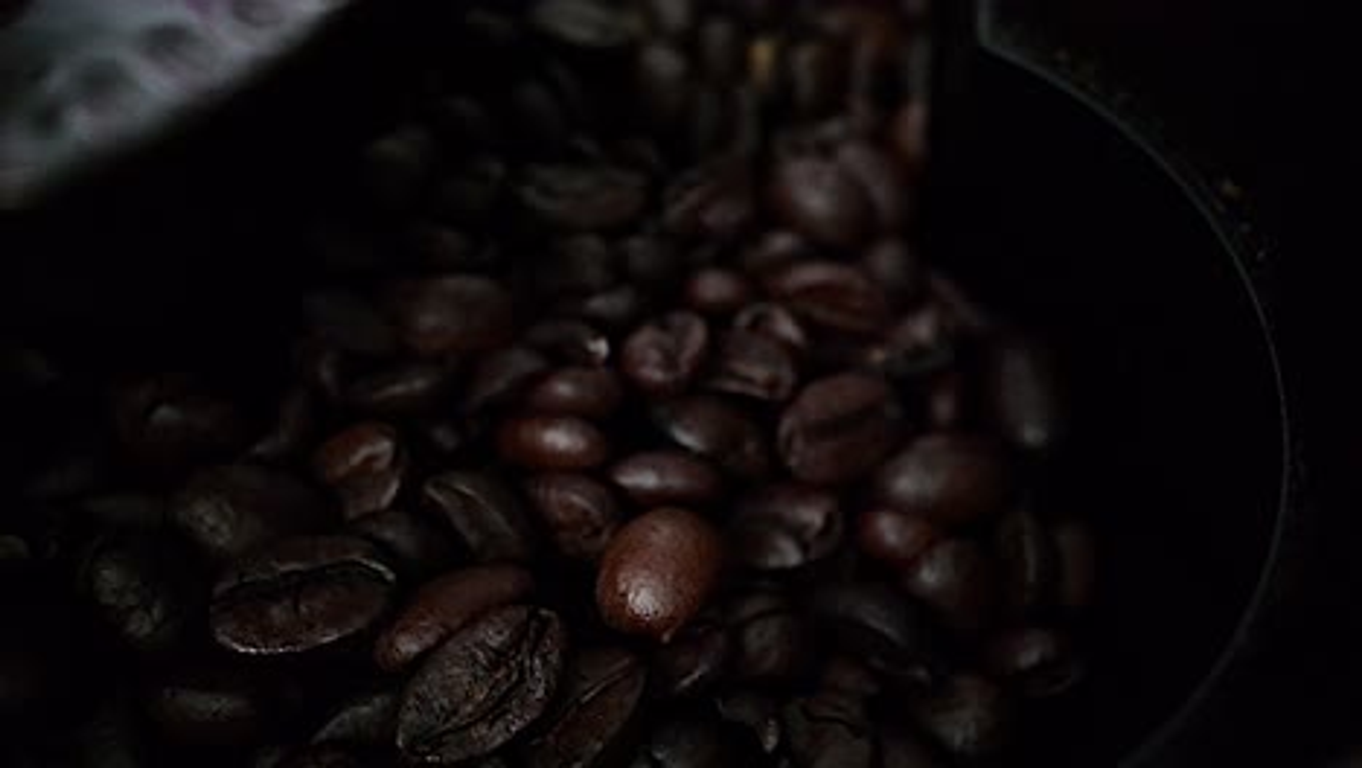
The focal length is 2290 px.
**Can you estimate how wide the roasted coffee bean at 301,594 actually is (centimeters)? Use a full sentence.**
A grasp on the roasted coffee bean at 301,594 requires a jaw opening of about 0.7 cm.

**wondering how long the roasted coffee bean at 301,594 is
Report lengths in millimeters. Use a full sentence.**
Measured end to end, the roasted coffee bean at 301,594 is approximately 11 mm.

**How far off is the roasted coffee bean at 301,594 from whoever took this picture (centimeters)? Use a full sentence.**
Looking through the camera, the roasted coffee bean at 301,594 is about 13.9 cm away.

